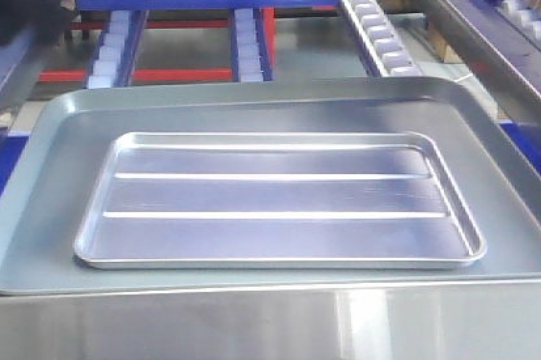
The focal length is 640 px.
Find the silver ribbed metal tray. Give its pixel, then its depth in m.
(155, 199), 0.433 m
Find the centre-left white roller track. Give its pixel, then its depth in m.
(113, 60), 0.674 m
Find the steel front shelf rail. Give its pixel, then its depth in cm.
(385, 344), 35.4 cm
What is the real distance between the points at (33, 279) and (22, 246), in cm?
3.4
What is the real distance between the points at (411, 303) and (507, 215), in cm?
12.4
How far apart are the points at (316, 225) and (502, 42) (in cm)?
34.3
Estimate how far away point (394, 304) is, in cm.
33.5
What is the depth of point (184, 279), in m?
0.37
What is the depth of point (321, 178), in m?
0.45
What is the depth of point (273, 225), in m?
0.41
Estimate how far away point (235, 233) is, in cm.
40.0
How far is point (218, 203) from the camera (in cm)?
42.9
